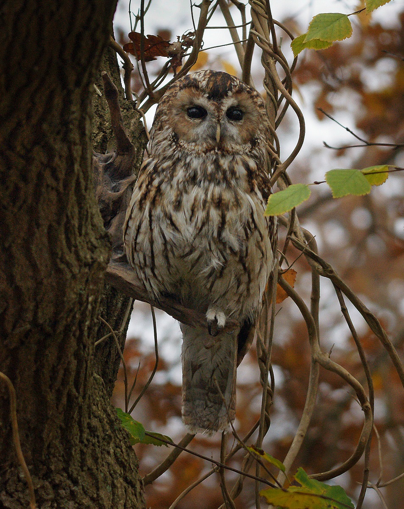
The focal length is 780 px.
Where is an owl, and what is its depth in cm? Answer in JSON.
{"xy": [205, 228], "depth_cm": 78.1}
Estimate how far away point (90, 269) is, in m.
0.611
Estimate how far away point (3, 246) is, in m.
0.586
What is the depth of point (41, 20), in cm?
51.2
